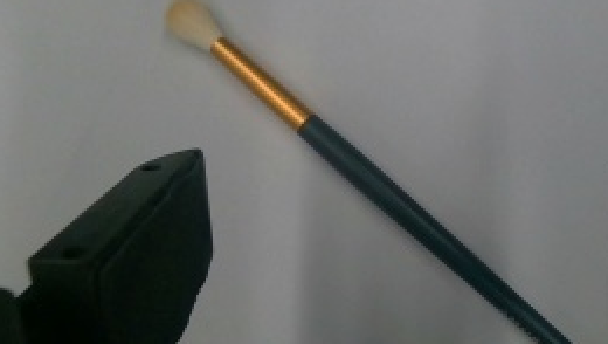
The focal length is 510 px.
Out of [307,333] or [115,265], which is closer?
[115,265]

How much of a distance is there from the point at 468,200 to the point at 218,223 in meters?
0.071

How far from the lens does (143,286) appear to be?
0.075 meters

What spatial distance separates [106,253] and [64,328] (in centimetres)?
1.0

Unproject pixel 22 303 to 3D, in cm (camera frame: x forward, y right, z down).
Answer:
(6.8, -3.4, 1.6)

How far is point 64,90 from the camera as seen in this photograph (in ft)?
0.529

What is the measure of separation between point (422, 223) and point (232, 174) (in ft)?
0.182

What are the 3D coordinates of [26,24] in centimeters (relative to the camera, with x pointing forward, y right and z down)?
(16.5, -8.4, -4.6)

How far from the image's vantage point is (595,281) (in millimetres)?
130

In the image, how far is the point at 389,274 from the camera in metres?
0.140

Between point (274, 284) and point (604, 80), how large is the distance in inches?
4.30

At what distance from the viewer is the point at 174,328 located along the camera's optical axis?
3.35 inches

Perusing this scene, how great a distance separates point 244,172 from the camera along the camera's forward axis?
14.9cm

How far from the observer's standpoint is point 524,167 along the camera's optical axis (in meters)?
0.135

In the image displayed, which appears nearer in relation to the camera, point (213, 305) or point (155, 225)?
point (155, 225)

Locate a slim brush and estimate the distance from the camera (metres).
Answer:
(389,195), 0.137 metres

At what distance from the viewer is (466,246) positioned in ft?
0.447
